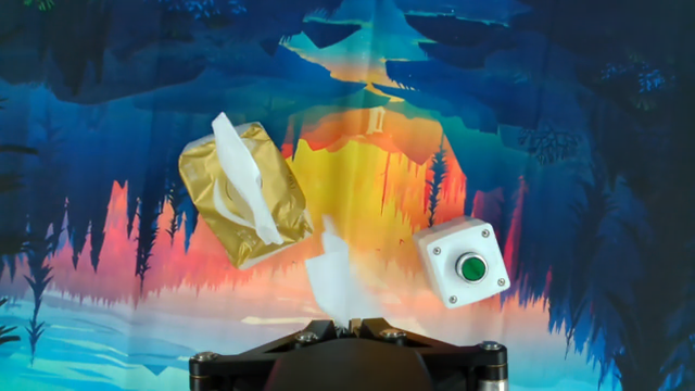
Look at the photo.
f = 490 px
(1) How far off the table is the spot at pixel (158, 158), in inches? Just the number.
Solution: 0.0
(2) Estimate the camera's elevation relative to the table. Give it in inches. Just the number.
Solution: 21.4
